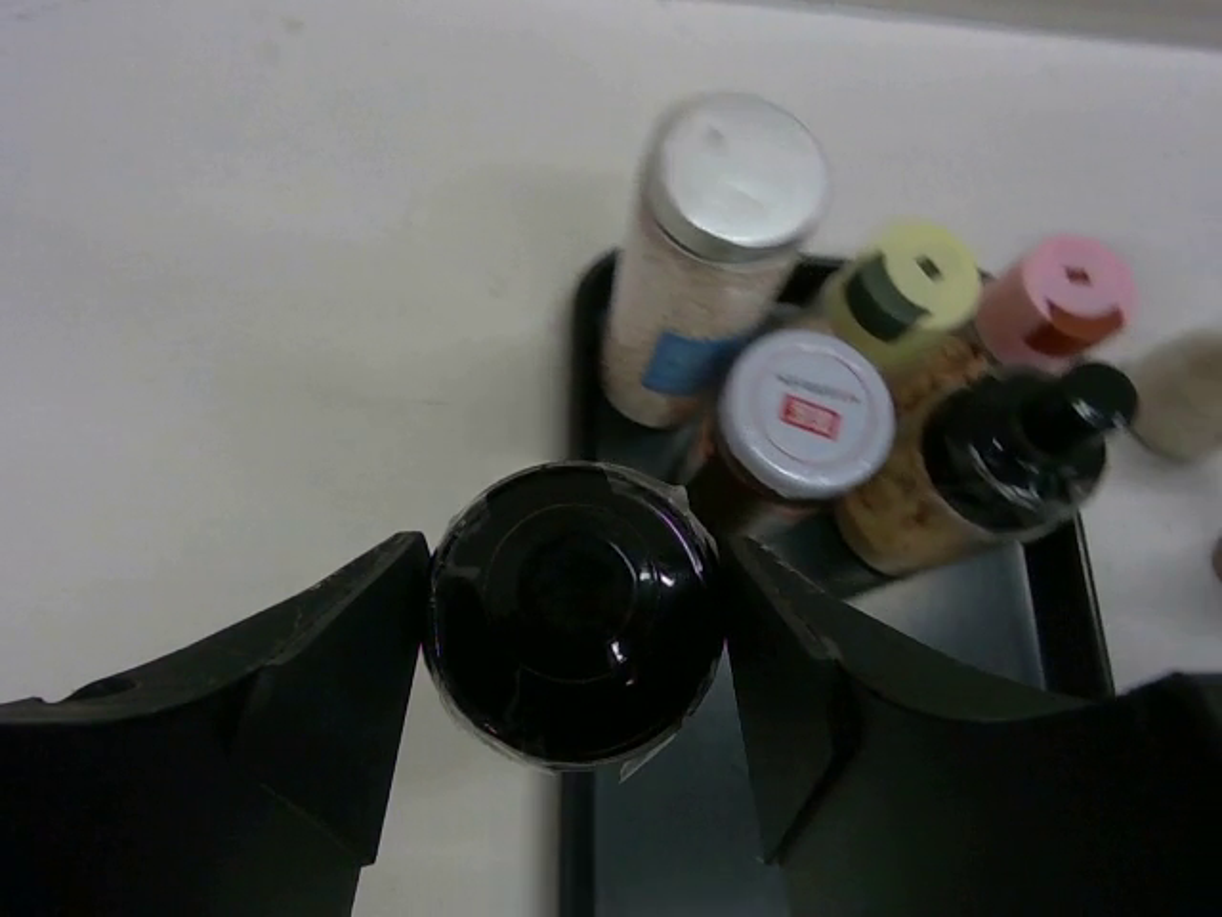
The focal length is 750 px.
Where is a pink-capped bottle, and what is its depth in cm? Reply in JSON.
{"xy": [1060, 297], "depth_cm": 27.9}
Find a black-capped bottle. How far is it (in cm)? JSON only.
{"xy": [573, 621], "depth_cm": 12.7}
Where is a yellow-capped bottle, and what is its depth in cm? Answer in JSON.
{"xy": [913, 287], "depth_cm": 27.2}
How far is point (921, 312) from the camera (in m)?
0.270
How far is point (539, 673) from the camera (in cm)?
12.7
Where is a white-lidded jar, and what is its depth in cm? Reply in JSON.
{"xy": [802, 411], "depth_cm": 26.5}
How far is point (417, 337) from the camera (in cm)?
36.3
